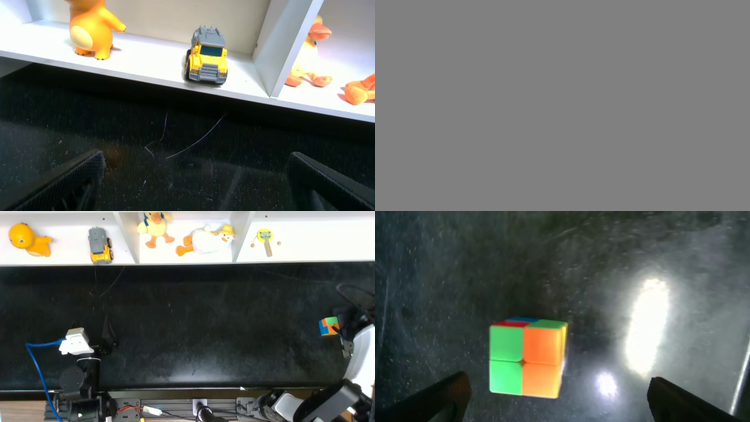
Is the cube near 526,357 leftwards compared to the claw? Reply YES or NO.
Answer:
YES.
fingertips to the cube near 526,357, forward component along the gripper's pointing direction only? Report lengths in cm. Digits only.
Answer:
2.7
